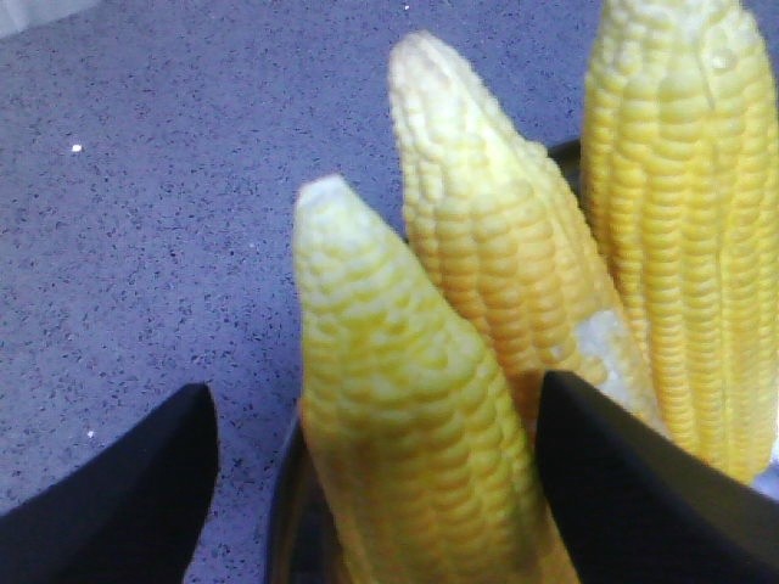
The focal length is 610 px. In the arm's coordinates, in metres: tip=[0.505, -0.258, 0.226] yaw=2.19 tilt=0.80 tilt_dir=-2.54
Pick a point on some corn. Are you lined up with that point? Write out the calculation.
Corn: pixel (418, 443)
Spot straight below the gripper: (376, 418)
Error right in the picture ~ 0.006 m
Error up in the picture ~ -0.008 m
Picture right, in the arm's axes = (cos(yaw), sin(yaw)) = (cos(2.19), sin(2.19)) = (-0.580, 0.814)
Picture up, in the arm's axes = (-sin(yaw), cos(yaw)) = (-0.814, -0.580)
Move = error right * picture right + error up * picture up = 0.006 * (-0.580, 0.814) + (-0.008) * (-0.814, -0.580) = (0.003, 0.010) m
Goal = tip + move = (0.505, -0.258) + (0.003, 0.010) = (0.508, -0.248) m
Distance to move = sqrt(0.003**2 + 0.010**2) = 0.010 m
Lined up (within 0.02 m)? 0.010 < 0.02, so yes
